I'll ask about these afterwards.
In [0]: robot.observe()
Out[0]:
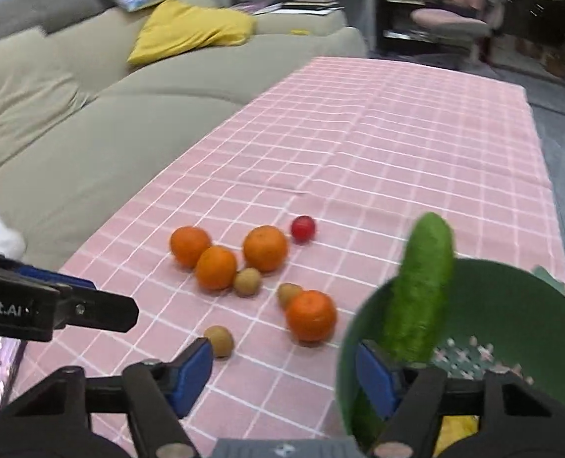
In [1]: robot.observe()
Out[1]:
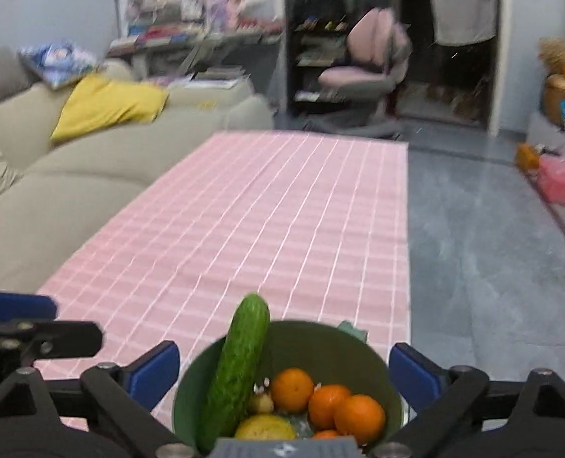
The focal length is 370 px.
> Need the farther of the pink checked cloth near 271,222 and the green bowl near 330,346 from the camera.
The pink checked cloth, it's more distant.
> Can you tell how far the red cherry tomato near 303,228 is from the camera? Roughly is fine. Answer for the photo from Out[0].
Estimated at 16 in.
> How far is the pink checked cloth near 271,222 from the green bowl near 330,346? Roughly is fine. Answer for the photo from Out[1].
approx 14 in
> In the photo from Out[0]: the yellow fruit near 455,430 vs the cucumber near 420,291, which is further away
I'd go with the cucumber.
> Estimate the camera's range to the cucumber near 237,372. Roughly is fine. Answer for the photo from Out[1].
Roughly 12 in.
